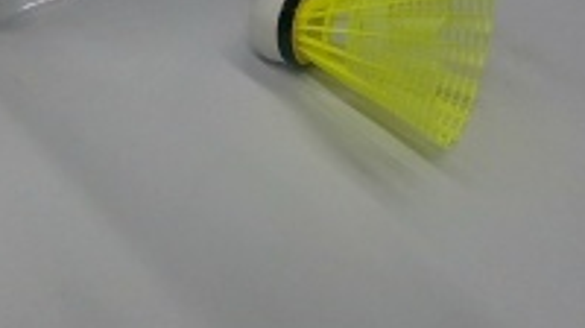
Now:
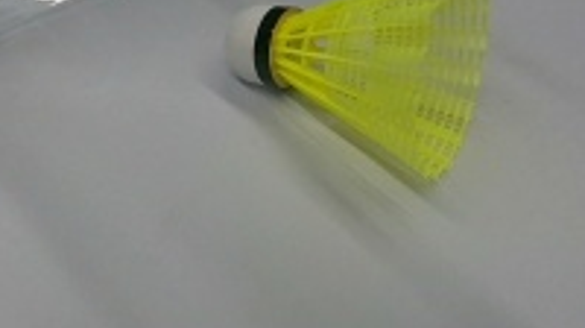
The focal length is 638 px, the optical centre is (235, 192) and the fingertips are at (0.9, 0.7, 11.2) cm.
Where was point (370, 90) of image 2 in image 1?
[385, 66]
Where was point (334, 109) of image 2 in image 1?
[353, 84]
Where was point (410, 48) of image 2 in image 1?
[423, 28]
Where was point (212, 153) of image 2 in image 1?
[237, 123]
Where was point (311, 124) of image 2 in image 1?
[330, 100]
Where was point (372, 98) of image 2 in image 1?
[387, 73]
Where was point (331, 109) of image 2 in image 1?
[349, 85]
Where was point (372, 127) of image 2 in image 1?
[387, 99]
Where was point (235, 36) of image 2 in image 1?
[259, 15]
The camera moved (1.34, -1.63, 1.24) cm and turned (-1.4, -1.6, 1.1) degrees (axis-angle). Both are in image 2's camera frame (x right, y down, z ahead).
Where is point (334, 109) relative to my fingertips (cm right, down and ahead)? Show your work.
In image 1: (353, 84)
Lens distortion: small
With the camera's turn undone = (353, 84) rotated by (1.4, 1.6, -1.1) degrees = (370, 65)
Disparity in y = 65 − 109 = -44 px
Pixels from centre = 65 − 192 = -127 px
Depth = (focal length × move down − pixels from centre × move ahead) / disparity = (638 × (-1.63) − (-127) × 1.24) / (-44) = (-1039.94 − (-157.48)) / (-44) = -882.46 / (-44) = 20.1 cm
Right of the camera = (x − centre x) × depth / focal length = (334 − 235) × 20.1 / 638 = 3.1 cm
Down from the camera = (y − centre y) × depth / focal length = (109 − 192) × 20.1 / 638 = -2.6 cm
Offset = (right, down, depth) − fingertips = (3.1, -2.6, 20.1) − (0.9, 0.7, 11.2) = (2.2, -3.3, 8.9) cm
Would the fingertips close on that exact spot? no
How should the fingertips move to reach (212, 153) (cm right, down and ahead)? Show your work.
In image 1: (237, 123)
Lens distortion: small
With the camera's turn undone = (237, 123) rotated by (1.4, 1.6, -1.1) degrees = (253, 107)
Disparity in y = 107 − 153 = -46 px
Pixels from centre = 107 − 192 = -85 px
Depth = (focal length × move down − pixels from centre × move ahead) / disparity = (638 × (-1.63) − (-85) × 1.24) / (-46) = (-1039.94 − (-105.4)) / (-46) = -934.54 / (-46) = 20.3 cm
Right of the camera = (x − centre x) × depth / focal length = (212 − 235) × 20.3 / 638 = -0.7 cm
Down from the camera = (y − centre y) × depth / focal length = (153 − 192) × 20.3 / 638 = -1.2 cm
Offset = (right, down, depth) − fingertips = (-0.7, -1.2, 20.3) − (0.9, 0.7, 11.2) = (-1.6, -1.9, 9.1) cm
Would the fingertips close on that exact spot? no
